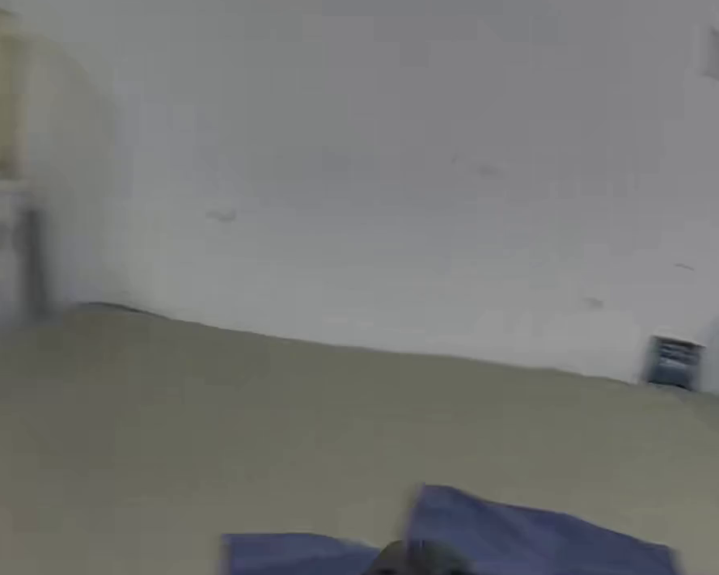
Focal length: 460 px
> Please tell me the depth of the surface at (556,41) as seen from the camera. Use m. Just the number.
0.976
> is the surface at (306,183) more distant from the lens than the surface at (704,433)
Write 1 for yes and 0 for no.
1
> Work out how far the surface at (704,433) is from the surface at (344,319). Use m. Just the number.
0.912
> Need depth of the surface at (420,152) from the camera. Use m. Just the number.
1.075
